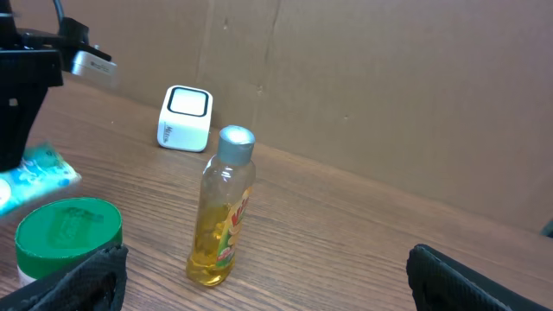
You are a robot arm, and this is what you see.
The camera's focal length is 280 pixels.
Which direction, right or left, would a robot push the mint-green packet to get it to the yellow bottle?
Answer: right
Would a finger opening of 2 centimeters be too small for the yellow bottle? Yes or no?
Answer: yes
